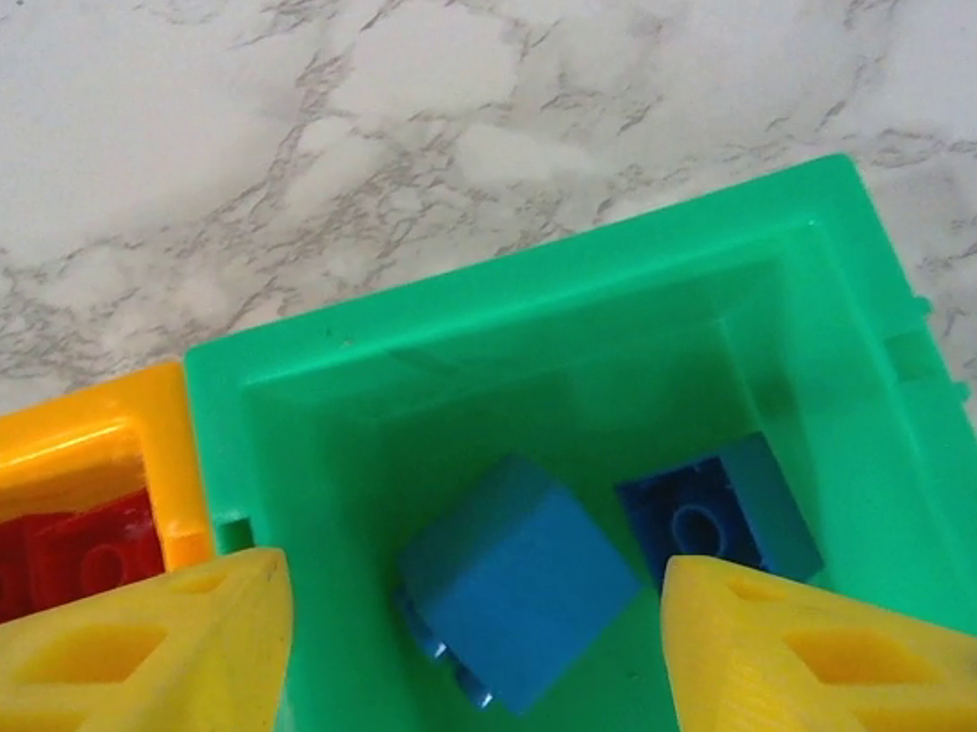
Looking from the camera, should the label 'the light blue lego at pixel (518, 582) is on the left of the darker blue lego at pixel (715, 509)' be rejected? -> No
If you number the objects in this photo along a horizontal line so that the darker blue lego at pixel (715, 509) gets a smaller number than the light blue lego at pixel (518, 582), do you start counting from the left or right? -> Right
